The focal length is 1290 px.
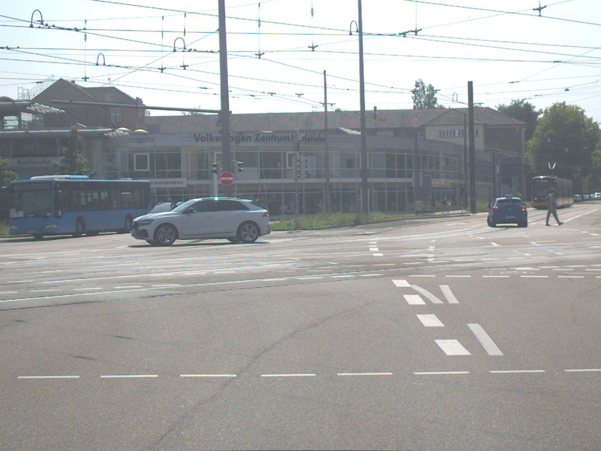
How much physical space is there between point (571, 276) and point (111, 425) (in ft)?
52.8

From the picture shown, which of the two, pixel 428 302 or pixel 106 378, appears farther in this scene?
pixel 428 302

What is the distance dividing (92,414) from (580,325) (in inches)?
323

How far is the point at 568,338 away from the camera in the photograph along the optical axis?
14.6 m

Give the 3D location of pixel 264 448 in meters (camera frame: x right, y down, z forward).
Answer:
(-0.23, 1.38, 8.04)

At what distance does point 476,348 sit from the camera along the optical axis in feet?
45.1

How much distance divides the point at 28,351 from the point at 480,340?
4.95 metres

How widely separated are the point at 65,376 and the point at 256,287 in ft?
33.6

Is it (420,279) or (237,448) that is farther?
(420,279)

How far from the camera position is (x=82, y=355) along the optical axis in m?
13.1

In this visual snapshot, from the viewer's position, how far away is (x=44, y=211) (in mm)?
61494

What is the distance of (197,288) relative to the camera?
21767mm

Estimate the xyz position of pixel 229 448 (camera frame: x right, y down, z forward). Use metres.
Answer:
(-0.45, 1.40, 8.13)

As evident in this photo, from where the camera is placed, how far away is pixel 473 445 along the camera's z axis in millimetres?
8221

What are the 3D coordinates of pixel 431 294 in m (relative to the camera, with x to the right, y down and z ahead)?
(2.07, 1.08, 20.31)

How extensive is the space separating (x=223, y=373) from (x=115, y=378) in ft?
3.27

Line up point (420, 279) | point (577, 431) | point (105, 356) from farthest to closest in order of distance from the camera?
point (420, 279), point (105, 356), point (577, 431)

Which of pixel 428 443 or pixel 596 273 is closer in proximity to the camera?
pixel 428 443

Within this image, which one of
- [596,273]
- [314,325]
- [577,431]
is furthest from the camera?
[596,273]

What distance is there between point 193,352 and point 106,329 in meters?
2.65

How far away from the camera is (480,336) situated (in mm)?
14895

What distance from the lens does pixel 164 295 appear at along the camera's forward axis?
20.2 m

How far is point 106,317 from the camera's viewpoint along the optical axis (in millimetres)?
17048
